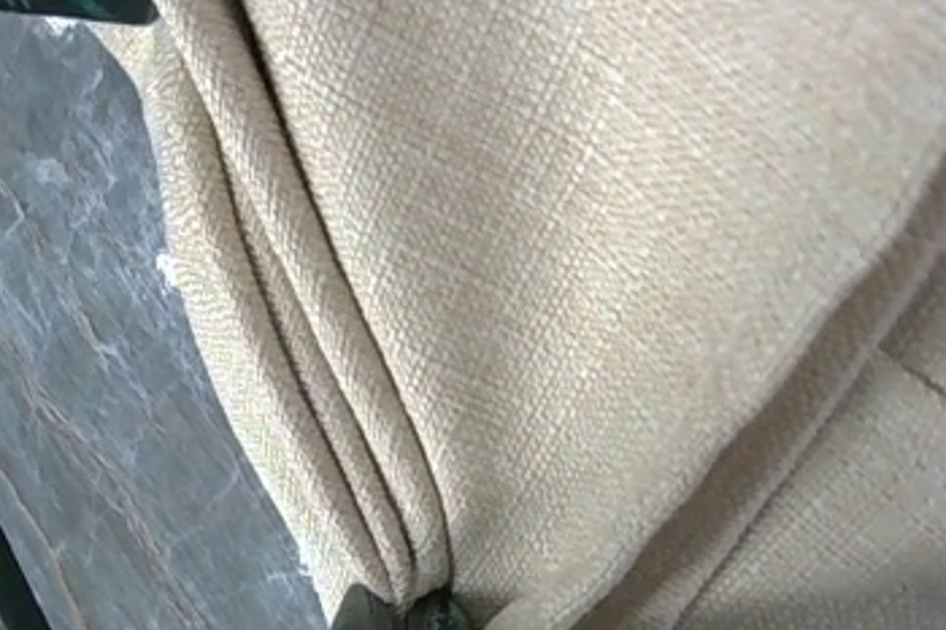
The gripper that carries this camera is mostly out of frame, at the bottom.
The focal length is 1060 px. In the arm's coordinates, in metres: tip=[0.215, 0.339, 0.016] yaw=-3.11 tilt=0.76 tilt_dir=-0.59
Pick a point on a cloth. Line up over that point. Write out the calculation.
Cloth: pixel (579, 136)
Spot straight below the gripper: (434, 593)
Gap right in the image ≈ 0.023 m
Gap up in the image ≈ 0.067 m
Image right, in the arm's axes = (cos(yaw), sin(yaw)) = (cos(-3.11), sin(-3.11)) = (-1.000, -0.032)
Image up, in the arm's axes = (-sin(yaw), cos(yaw)) = (0.032, -1.000)
Move = gap right * image right + gap up * image up = 0.023 * (-1.000, -0.032) + 0.067 * (0.032, -1.000) = (-0.021, -0.068) m
Goal = tip + move = (0.215, 0.339) + (-0.021, -0.068) = (0.194, 0.271) m
Distance to move = sqrt((-0.021)^2 + (-0.068)^2) = 0.071 m
Lined up to begin with (within 0.02 m)? 0.071 >= 0.02, so no
